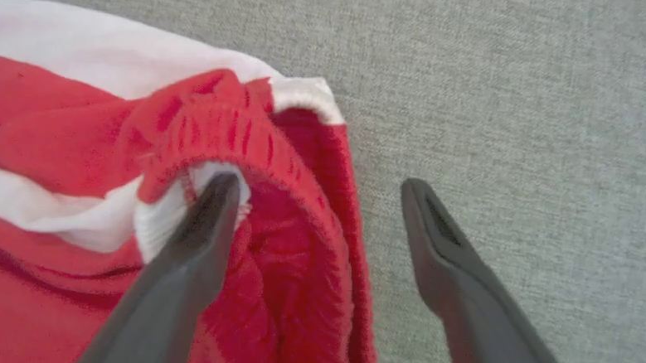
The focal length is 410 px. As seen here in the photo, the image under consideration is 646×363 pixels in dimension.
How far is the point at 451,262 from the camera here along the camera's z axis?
8.1 centimetres

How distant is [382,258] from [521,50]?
0.243 ft

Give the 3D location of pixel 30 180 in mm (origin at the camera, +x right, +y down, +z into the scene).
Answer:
(-90, 0, 122)

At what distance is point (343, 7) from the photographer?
0.123 meters

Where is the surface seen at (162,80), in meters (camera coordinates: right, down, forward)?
(-0.049, -0.031, 0.123)

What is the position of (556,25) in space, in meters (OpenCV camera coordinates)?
(0.070, -0.047, 0.121)

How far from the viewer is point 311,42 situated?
0.123 m

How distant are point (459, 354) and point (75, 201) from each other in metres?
0.111

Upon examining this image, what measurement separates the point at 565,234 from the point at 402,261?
0.047 m

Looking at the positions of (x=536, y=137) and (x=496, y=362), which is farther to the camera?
(x=536, y=137)

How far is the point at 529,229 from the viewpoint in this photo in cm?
12.1

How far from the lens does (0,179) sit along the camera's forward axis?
0.395ft

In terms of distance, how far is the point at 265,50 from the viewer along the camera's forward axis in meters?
0.123

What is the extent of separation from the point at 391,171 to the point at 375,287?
0.111ft

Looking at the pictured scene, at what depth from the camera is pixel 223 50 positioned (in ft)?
0.402

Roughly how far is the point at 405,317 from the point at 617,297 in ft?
0.196

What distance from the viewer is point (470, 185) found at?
12.1 centimetres

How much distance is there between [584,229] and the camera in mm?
121

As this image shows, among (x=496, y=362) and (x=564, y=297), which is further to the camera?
(x=564, y=297)

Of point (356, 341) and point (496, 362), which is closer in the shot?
point (496, 362)

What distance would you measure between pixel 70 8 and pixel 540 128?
0.494 feet
